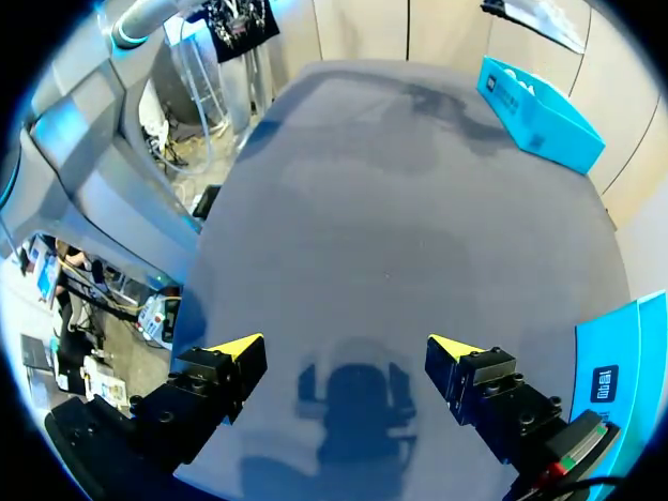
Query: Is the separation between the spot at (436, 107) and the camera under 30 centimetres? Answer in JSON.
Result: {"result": false}
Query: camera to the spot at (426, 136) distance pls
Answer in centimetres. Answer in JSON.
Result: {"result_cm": 38.8}
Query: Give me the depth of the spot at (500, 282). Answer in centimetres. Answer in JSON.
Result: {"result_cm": 24.6}
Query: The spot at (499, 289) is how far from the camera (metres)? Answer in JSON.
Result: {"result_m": 0.242}
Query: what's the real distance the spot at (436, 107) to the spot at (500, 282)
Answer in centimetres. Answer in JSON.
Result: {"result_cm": 45.3}
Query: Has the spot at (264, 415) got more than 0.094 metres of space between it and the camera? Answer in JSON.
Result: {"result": true}
